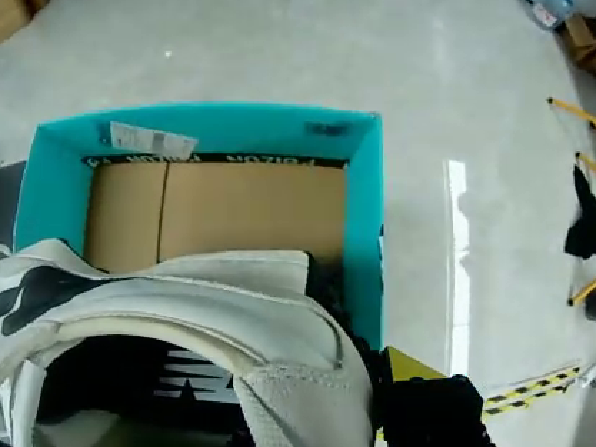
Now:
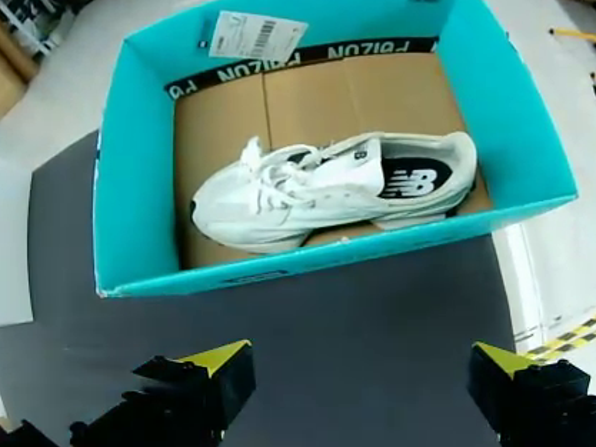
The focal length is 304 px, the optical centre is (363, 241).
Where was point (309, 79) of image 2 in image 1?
[207, 177]
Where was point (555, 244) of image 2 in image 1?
[479, 320]
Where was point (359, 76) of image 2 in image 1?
[254, 184]
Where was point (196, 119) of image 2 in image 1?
[107, 196]
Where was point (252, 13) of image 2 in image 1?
[141, 126]
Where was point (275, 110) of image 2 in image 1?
[169, 211]
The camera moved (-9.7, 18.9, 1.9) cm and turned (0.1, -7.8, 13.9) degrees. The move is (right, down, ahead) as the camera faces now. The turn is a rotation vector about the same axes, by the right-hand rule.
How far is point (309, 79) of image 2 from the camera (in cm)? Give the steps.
In image 1: (207, 177)
Lens distortion: too large to triangulate
Depth ≈ 36.6 cm
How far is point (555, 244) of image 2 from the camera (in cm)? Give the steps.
In image 1: (479, 320)
Lens distortion: too large to triangulate
Depth ≈ 117.6 cm
